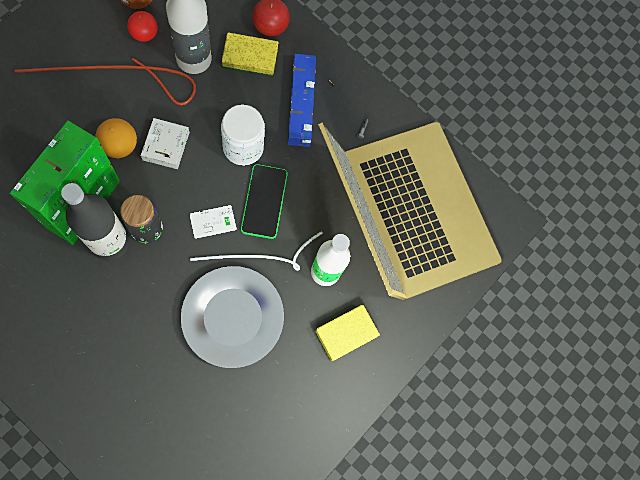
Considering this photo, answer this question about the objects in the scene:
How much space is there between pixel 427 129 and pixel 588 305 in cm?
114.4

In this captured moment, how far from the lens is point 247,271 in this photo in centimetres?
131.6

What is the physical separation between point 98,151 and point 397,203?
1.971ft

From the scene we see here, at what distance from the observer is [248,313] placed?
1.305 metres

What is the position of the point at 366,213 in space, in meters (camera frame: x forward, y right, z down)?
(1.278, 0.090, -0.051)

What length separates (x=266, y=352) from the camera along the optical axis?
50.29 inches

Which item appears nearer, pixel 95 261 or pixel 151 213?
pixel 151 213

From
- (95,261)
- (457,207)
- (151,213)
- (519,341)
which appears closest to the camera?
(151,213)

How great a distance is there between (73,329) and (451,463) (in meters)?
1.295

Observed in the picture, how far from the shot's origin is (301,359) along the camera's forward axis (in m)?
1.296

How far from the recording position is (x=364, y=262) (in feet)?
4.465

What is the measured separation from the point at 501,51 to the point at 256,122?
4.930 ft

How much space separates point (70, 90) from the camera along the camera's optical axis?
1.392 meters

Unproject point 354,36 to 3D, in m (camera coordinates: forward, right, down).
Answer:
(2.417, 0.126, -0.743)

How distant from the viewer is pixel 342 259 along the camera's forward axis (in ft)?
3.876

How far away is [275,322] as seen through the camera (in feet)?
4.255

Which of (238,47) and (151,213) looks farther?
(238,47)
